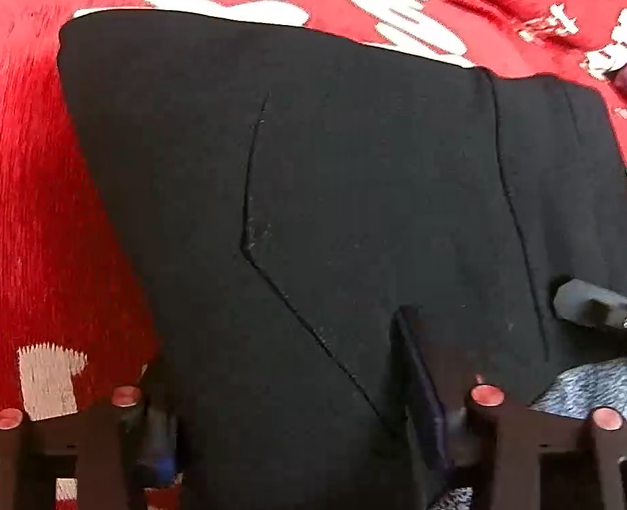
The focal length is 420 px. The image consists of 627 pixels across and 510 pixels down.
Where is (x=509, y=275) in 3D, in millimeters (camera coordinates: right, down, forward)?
(79, 10, 155)

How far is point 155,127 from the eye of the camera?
4.55 inches

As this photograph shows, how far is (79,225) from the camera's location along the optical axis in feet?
0.48

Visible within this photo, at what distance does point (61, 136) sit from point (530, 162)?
21.7 centimetres

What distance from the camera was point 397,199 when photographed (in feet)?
0.47

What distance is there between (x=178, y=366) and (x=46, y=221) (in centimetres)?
9.3

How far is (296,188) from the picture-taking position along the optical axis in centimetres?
12.4

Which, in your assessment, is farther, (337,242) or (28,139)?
(28,139)

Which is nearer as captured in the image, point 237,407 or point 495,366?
point 237,407

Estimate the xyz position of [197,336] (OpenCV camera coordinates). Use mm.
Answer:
(-28, 21, 99)

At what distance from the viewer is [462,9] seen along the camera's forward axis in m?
0.48

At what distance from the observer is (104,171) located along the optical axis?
11.2 cm

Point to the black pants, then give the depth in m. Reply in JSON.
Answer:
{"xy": [345, 219], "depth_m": 0.128}

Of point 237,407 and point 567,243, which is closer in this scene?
point 237,407

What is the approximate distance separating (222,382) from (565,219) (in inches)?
6.69

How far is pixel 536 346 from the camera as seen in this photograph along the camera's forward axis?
0.498 feet

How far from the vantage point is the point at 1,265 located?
12.5 cm

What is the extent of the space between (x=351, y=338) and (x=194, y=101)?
8.6cm
